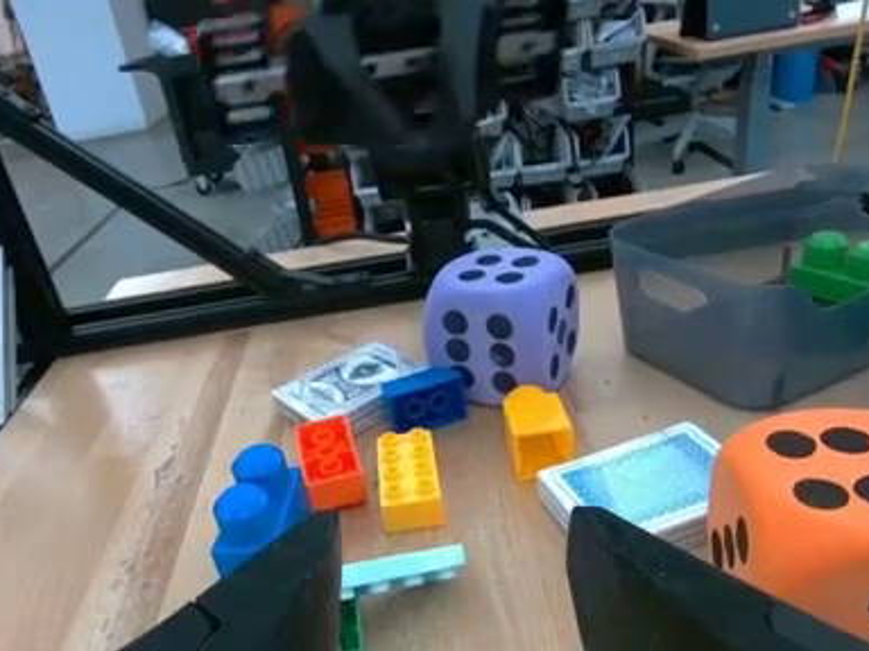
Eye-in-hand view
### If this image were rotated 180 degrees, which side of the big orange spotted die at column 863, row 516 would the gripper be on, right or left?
right

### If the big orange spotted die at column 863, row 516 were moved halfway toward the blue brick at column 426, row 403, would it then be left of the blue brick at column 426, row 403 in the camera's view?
no

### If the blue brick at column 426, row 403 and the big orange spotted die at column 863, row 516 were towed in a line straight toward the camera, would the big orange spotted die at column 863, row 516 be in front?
yes

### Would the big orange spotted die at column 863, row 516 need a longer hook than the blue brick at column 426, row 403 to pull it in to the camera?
no

